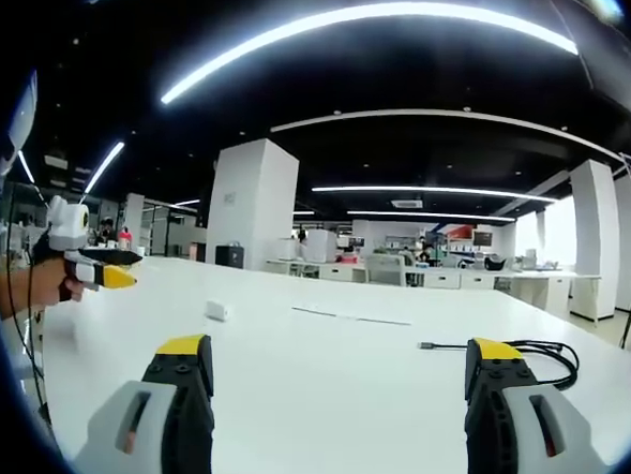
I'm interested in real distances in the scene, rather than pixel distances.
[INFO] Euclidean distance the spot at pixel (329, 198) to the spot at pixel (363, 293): 5.1 meters.
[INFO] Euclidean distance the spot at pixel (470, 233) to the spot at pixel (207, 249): 6.1 meters.
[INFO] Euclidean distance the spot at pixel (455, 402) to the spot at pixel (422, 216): 5.7 meters.
